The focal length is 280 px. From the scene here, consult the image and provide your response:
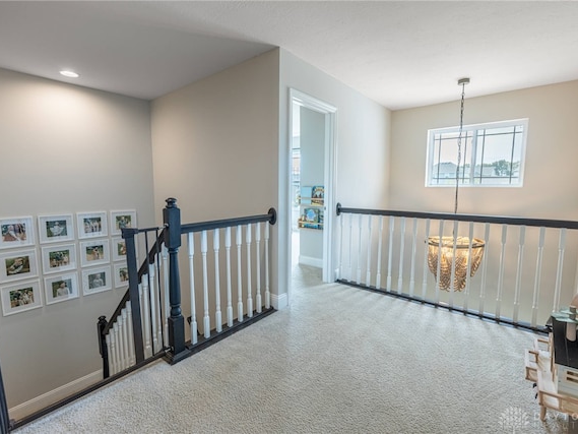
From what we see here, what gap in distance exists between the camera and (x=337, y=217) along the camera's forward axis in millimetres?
3508

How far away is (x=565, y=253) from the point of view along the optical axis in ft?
11.3

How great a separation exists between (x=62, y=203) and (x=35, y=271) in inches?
32.8

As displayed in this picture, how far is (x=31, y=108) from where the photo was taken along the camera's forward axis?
123 inches

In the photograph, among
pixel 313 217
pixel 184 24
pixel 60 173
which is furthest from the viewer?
pixel 313 217

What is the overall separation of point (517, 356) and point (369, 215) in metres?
1.76

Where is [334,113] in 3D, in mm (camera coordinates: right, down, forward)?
(533, -1214, 3301)

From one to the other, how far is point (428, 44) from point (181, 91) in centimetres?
286

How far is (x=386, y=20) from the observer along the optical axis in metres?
2.08

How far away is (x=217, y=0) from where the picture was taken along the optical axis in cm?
187

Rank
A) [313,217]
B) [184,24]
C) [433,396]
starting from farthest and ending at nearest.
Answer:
[313,217] > [184,24] > [433,396]

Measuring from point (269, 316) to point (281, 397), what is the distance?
3.37ft

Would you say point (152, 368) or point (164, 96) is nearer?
point (152, 368)

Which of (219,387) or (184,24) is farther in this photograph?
(184,24)

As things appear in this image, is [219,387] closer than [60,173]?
Yes

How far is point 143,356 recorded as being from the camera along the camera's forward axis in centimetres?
207

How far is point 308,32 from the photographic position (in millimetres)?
2256

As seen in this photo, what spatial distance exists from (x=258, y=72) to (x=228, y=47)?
1.13ft

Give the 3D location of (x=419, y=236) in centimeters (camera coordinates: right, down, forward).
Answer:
(206, 31, 449)

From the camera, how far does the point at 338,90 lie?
3332mm

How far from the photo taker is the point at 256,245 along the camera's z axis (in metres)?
2.75

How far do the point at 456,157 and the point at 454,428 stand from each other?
12.5 ft

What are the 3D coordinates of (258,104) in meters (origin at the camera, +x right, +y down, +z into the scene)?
(-0.30, -1.10, 2.75)
